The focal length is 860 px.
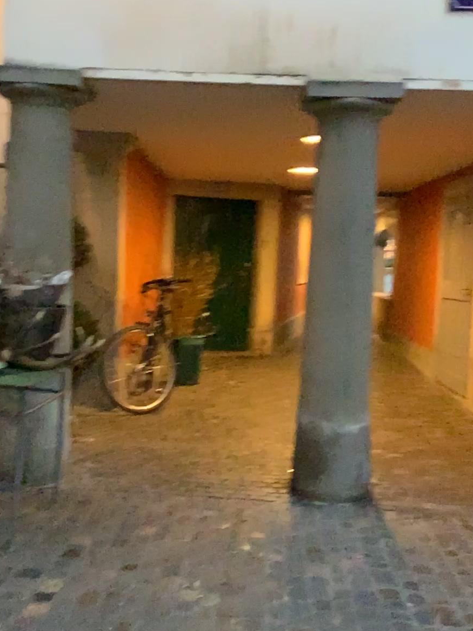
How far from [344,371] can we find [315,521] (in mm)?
862

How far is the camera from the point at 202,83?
4.55m

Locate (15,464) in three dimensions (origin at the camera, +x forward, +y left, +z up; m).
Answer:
(4.57, 1.18, -0.80)

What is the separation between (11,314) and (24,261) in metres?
0.87

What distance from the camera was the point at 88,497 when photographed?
14.8 feet

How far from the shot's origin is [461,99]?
15.4 ft

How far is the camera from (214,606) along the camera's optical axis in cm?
321

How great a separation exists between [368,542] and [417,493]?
3.26 ft

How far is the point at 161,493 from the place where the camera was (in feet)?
15.5

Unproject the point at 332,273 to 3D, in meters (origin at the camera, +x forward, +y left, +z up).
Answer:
(4.63, -0.51, 0.22)

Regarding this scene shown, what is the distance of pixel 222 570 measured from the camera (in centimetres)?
358

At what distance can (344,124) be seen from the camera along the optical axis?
185 inches

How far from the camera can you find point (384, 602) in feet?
10.9

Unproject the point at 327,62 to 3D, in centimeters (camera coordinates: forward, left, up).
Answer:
(453, -48, 132)

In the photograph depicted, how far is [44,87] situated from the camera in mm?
4714

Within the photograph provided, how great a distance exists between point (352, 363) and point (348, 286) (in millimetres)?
442
